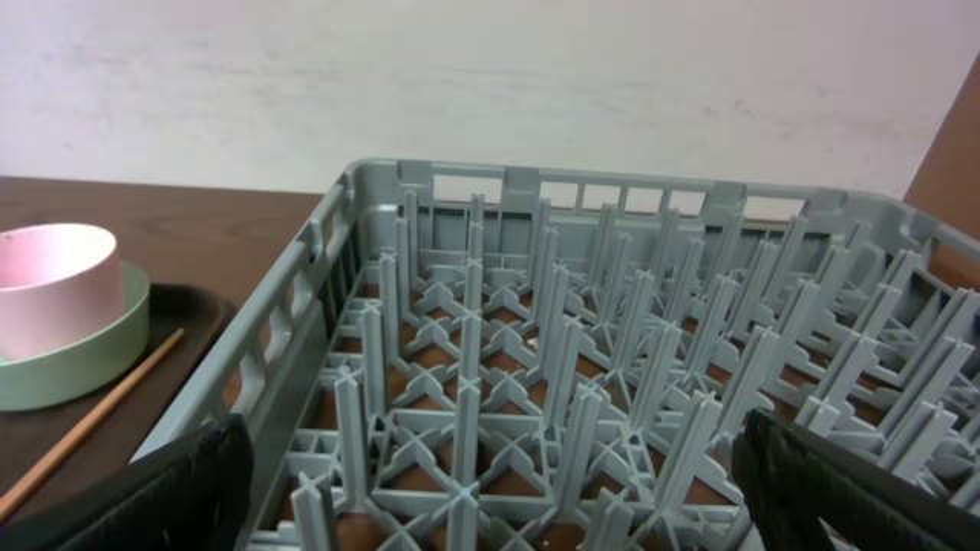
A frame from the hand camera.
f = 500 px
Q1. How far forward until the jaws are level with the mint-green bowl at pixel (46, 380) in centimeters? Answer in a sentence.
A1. The along-axis distance from the fingertips to the mint-green bowl at pixel (46, 380) works out to 15.4 cm.

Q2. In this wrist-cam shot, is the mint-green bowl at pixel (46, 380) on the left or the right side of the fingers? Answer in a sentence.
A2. The mint-green bowl at pixel (46, 380) is positioned to the gripper's left.

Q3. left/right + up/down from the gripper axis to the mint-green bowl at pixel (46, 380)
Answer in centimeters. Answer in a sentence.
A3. To center the mint-green bowl at pixel (46, 380) on the tool axis, the gripper moves 24.9 cm left and 9.9 cm down.

